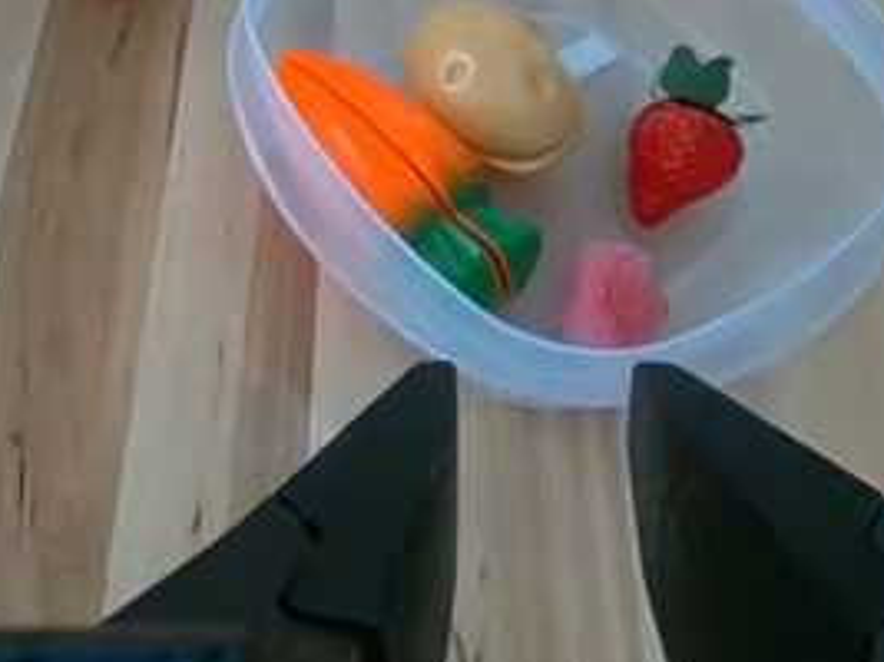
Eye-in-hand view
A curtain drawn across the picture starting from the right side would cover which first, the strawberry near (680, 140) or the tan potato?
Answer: The strawberry.
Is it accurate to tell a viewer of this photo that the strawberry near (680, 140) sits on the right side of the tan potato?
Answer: Yes.
